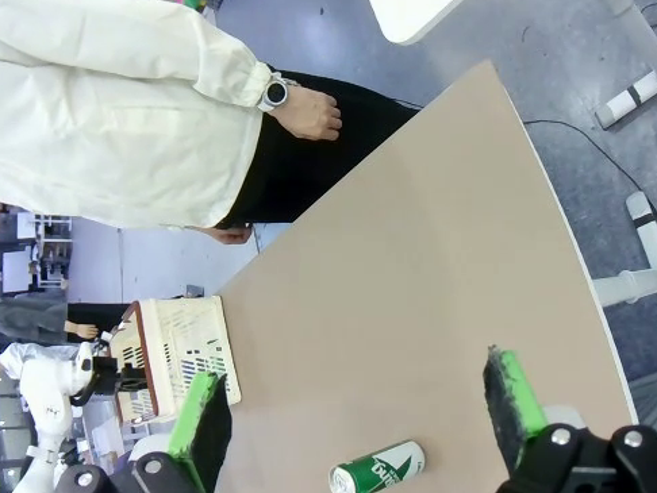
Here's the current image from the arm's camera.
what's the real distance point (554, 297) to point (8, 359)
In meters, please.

3.67

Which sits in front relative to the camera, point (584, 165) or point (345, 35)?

point (584, 165)

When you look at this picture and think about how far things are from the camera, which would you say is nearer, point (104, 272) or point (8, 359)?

point (8, 359)

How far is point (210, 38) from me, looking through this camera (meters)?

0.72

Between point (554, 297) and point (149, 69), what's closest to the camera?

point (554, 297)

